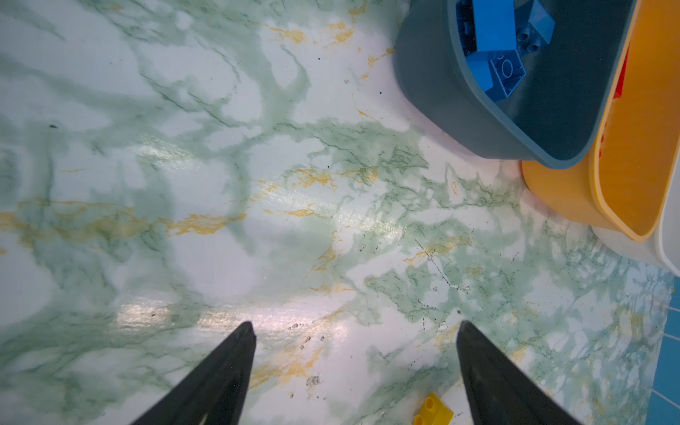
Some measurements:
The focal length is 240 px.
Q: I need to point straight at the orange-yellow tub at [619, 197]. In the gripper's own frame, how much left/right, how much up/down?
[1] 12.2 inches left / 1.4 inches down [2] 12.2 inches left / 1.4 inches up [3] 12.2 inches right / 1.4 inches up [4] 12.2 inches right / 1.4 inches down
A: [4]
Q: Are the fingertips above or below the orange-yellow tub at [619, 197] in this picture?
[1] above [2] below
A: [2]
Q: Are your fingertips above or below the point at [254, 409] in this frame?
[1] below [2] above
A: [2]
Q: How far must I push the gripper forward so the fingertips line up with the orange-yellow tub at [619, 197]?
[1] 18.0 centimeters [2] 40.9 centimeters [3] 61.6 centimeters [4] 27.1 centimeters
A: [1]
